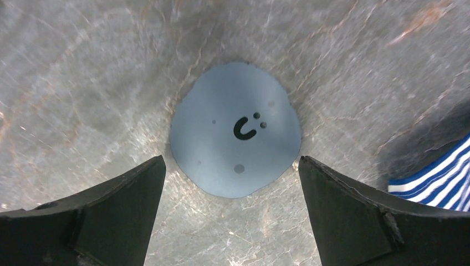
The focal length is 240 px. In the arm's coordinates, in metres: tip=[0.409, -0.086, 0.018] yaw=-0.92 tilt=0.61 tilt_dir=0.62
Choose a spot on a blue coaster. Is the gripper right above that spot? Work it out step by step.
Blue coaster: at (235, 130)
Spot straight below the gripper: (231, 154)
Gap right in the image ≈ 0.003 m
Gap up in the image ≈ 0.017 m
Image right, in the arm's axes = (cos(yaw), sin(yaw)) = (cos(-0.92), sin(-0.92)) = (0.606, -0.796)
Image up, in the arm's axes = (-sin(yaw), cos(yaw)) = (0.796, 0.606)
Move = gap right × image right + gap up × image up = 0.003 × (0.606, -0.796) + 0.017 × (0.796, 0.606) = (0.015, 0.008) m
Goal = tip + move = (0.409, -0.086) + (0.015, 0.008) = (0.424, -0.078) m
Distance to move = √(0.015² + 0.008²) = 0.017 m
Lined up (within 0.02 m)? 0.017 < 0.02, so yes
